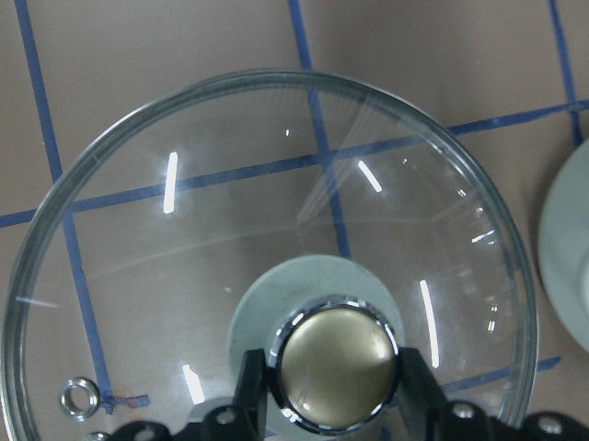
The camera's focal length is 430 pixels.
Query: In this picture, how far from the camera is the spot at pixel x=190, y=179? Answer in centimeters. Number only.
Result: 34.4
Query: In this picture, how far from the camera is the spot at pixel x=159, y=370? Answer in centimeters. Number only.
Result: 34.6
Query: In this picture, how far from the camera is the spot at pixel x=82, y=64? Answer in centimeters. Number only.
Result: 32.6
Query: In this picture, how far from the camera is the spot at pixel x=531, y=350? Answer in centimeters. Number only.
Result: 21.9
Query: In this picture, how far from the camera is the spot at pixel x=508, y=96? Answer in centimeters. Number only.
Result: 35.4
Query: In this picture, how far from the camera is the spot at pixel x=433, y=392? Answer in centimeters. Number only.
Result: 12.4
